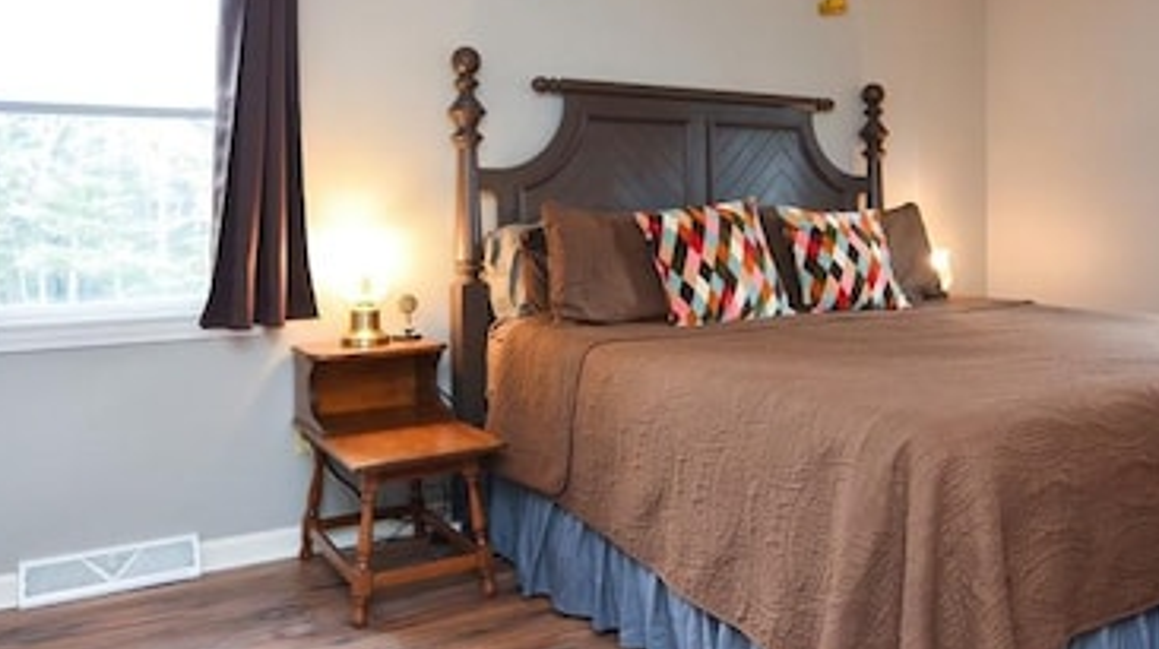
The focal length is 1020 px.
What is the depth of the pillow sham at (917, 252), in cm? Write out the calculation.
Opposite edges: (896, 205), (927, 301)
Physical size ≈ 40.4 cm
Size in pixels = √((927 - 896)² + (301 - 205)²) = 101 px
Distance from the camera = focal length · physical size / size in pixels = 1020 · 40.4 / 101 = 408.0 cm
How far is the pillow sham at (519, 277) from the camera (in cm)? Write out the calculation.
Opposite edges: (511, 223), (519, 317)
Physical size ≈ 31.4 cm
Size in pixels = √((519 - 511)² + (317 - 223)²) = 94 px
Distance from the camera = focal length · physical size / size in pixels = 1020 · 31.4 / 94 = 340.7 cm
